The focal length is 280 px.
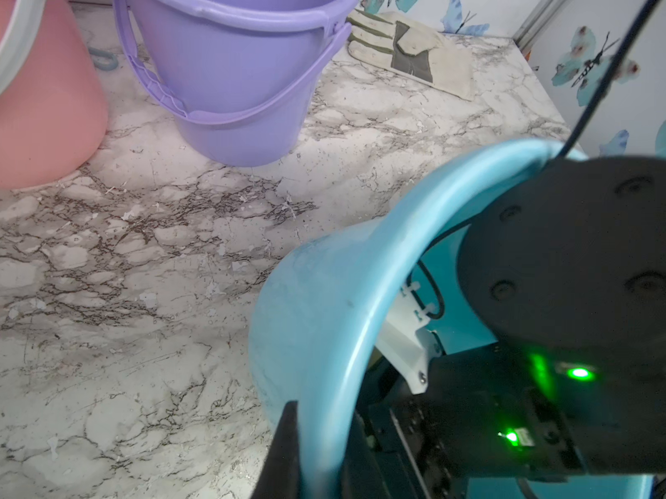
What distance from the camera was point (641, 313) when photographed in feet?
0.240

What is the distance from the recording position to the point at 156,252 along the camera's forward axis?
270mm

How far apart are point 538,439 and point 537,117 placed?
61.1cm

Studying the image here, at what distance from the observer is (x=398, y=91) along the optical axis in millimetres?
474

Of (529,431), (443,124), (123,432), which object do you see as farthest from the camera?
(443,124)

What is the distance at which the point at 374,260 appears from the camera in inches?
2.64

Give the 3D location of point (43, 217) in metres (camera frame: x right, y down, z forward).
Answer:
(-0.280, -0.029, 0.250)

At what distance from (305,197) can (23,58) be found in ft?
0.811

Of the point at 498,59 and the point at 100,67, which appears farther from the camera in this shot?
the point at 498,59

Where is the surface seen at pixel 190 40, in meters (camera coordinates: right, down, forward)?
(-0.097, -0.133, 0.186)

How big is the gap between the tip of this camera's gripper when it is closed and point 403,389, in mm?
78

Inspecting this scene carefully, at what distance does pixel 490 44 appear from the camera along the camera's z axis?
0.618 m

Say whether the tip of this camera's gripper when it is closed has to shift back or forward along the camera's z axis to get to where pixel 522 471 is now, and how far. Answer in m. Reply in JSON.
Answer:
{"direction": "forward", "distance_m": 0.036}

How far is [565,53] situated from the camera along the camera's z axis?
623 millimetres

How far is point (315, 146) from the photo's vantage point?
0.380 m

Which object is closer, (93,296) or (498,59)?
(93,296)

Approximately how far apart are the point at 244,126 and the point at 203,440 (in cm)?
26.5

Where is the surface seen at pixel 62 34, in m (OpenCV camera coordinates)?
(-0.211, -0.157, 0.205)

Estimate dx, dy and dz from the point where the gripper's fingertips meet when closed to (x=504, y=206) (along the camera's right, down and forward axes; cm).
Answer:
(6.5, -6.6, 0.7)

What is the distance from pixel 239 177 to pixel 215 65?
13.6cm

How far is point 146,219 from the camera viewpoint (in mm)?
278

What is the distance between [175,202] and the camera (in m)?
0.294

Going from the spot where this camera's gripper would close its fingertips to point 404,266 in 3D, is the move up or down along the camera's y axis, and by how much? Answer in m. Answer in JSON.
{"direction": "up", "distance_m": 0.048}

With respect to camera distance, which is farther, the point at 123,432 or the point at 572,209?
the point at 123,432

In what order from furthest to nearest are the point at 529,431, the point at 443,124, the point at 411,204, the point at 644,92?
the point at 644,92 → the point at 443,124 → the point at 529,431 → the point at 411,204

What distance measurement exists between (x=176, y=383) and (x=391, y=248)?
25.4 centimetres

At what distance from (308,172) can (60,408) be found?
32.2cm
